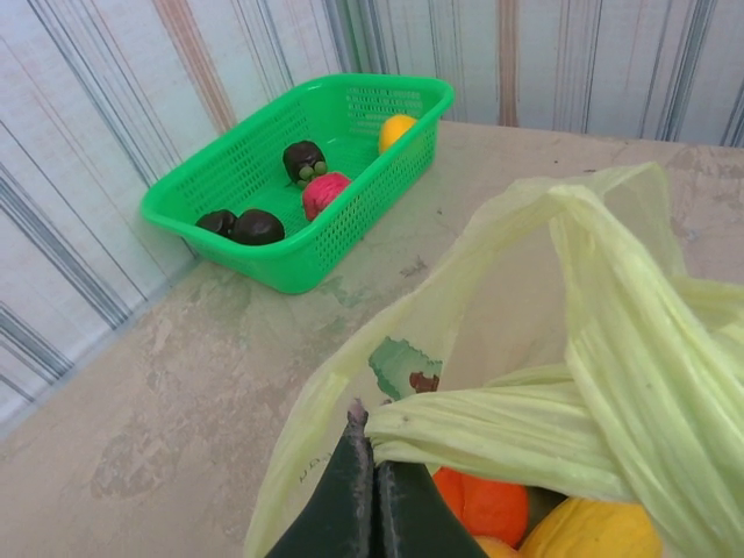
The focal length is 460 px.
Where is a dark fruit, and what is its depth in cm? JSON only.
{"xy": [257, 227], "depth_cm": 51.9}
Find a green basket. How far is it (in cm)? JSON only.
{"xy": [340, 111], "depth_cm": 71.0}
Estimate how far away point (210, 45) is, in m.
0.57
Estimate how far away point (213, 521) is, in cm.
34.3
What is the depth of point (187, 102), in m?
0.57
